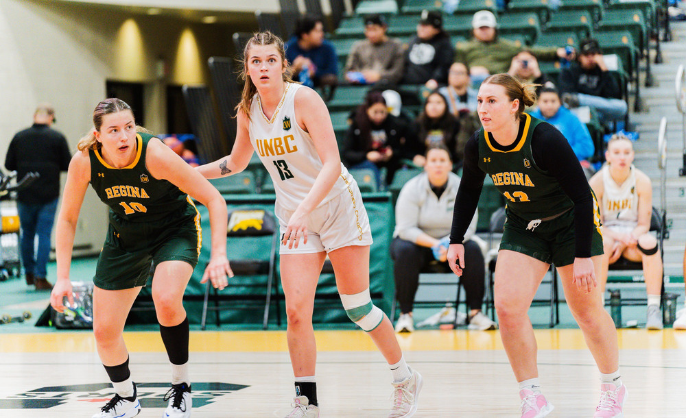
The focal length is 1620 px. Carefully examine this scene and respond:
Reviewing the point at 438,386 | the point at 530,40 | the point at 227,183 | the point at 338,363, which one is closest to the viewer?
the point at 438,386

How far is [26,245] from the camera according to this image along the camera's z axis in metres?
17.6

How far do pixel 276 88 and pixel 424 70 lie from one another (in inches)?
475

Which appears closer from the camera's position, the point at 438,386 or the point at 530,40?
the point at 438,386

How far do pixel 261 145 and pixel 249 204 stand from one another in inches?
268

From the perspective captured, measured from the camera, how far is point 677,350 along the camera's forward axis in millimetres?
10206

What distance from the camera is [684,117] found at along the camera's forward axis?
16.2 meters

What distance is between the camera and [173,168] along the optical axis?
260 inches

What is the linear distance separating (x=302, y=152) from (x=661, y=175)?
767cm

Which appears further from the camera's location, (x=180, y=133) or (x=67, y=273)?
(x=180, y=133)

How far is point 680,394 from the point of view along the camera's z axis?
25.3 ft

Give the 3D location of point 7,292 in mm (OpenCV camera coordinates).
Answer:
(-3603, 896, 17368)

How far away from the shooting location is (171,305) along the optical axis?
21.8 ft

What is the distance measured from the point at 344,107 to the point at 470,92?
252cm

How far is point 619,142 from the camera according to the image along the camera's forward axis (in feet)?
40.3

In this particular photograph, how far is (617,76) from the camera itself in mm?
18388

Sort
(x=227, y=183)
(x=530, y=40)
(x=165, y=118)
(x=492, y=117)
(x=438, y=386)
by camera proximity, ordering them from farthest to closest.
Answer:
(x=165, y=118)
(x=530, y=40)
(x=227, y=183)
(x=438, y=386)
(x=492, y=117)

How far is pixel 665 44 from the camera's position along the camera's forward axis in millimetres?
23243

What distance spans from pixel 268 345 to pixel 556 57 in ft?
30.1

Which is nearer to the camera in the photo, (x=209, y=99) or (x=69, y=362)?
(x=69, y=362)

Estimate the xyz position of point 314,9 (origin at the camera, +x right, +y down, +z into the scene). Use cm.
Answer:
(-42, -294, 2376)

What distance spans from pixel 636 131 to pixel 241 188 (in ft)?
18.7

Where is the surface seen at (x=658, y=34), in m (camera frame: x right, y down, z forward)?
(4.41, -2.44, 22.60)
